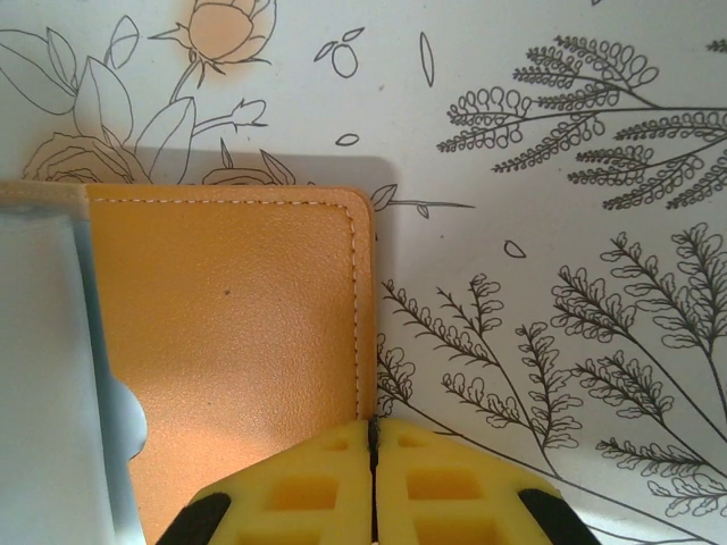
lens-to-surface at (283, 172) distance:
0.09 m
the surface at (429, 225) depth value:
0.08 m
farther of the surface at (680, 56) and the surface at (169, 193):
The surface at (169, 193)
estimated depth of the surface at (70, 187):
0.09 m
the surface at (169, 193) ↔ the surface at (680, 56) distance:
0.09 m
